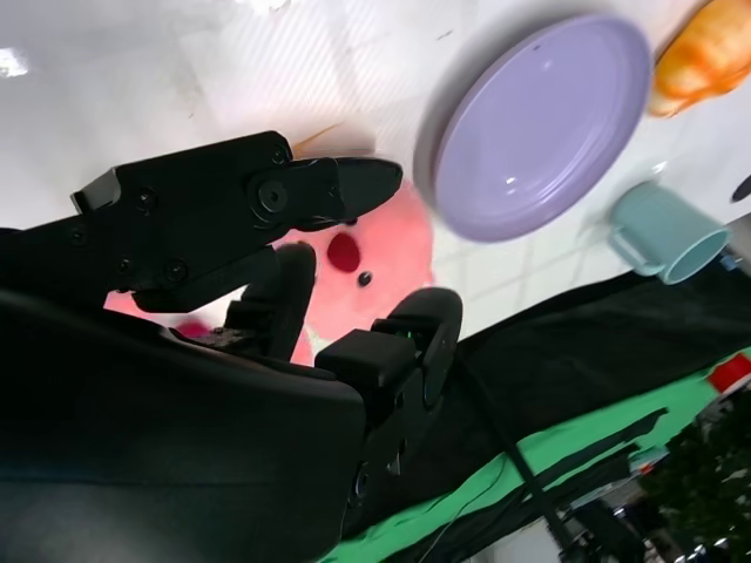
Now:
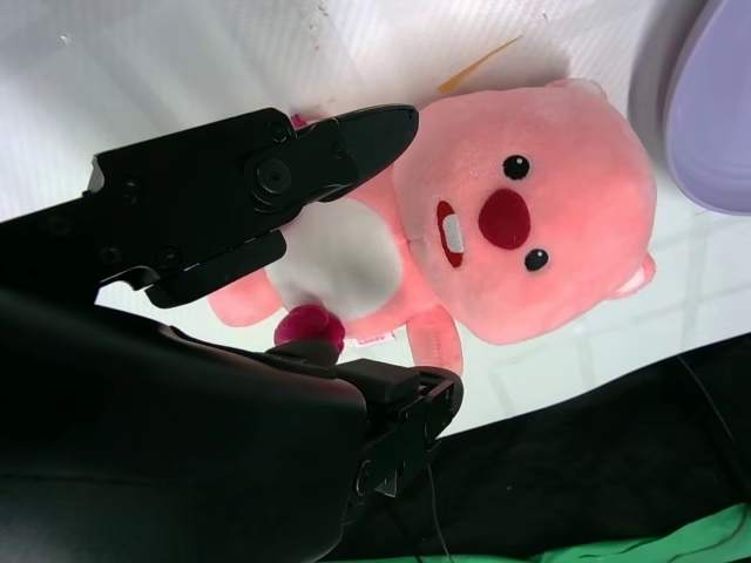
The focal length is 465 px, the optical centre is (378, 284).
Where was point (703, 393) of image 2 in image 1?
[473, 375]
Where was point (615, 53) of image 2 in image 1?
[403, 137]
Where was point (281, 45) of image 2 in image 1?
[159, 112]
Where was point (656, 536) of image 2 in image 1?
[450, 491]
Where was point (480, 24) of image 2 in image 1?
[316, 111]
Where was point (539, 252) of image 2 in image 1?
[366, 274]
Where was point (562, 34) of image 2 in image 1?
[370, 123]
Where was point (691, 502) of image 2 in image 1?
[471, 459]
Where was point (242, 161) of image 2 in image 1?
on the gripper
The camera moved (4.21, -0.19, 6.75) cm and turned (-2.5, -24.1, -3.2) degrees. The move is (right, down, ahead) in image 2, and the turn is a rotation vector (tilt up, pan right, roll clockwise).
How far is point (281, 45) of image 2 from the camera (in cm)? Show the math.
Match in image 1: (159, 112)
Lens distortion: small
Without the rotation = (159, 112) rotated by (2.5, 24.1, 3.2) degrees = (377, 100)
Disparity in x = 377 − 281 = 96 px
Pixels from centre = 377 − 378 = -1 px
Depth = (focal length × move right − pixels from centre × move ahead) / disparity = (465 × 4.21 − (-1) × 6.75) / 96 = (1957.65 − (-6.75)) / 96 = 1964.4 / 96 = 20.5 cm
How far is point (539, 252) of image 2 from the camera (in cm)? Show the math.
Match in image 1: (366, 274)
Lens distortion: small
Without the rotation = (366, 274) rotated by (2.5, 24.1, 3.2) degrees = (573, 257)
Disparity in x = 573 − 539 = 34 px
Pixels from centre = 573 − 378 = 195 px
Depth = (focal length × move right − pixels from centre × move ahead) / disparity = (465 × 4.21 − 195 × 6.75) / 34 = (1957.65 − 1316.25) / 34 = 641.4 / 34 = 18.9 cm
